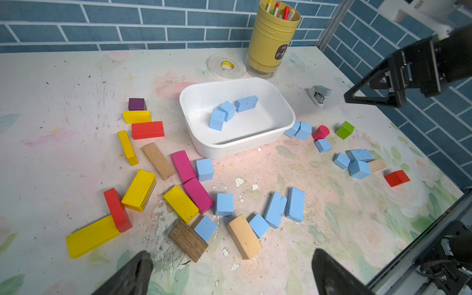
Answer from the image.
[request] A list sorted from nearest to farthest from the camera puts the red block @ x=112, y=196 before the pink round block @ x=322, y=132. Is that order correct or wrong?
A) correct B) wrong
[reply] A
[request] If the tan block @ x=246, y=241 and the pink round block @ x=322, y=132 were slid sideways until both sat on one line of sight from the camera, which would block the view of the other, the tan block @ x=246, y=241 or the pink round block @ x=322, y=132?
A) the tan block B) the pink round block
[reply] A
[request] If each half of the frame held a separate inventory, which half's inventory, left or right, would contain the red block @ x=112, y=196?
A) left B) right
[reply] A
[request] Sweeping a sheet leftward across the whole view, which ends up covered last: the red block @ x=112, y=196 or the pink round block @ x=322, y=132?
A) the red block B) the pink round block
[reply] A
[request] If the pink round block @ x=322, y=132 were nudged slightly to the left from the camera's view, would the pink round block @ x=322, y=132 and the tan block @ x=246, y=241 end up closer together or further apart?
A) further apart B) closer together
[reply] B
